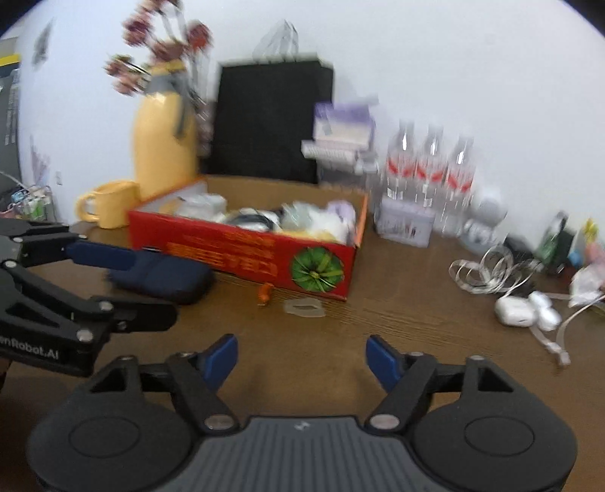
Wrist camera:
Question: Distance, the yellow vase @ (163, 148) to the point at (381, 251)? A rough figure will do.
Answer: Estimated: 437 millimetres.

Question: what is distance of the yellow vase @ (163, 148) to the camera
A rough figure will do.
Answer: Roughly 443 millimetres.

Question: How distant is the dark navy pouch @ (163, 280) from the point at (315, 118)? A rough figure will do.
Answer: Approximately 366 millimetres.

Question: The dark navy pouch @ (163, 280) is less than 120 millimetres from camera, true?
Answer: No

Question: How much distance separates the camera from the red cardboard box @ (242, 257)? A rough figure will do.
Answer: Depth: 322 millimetres.

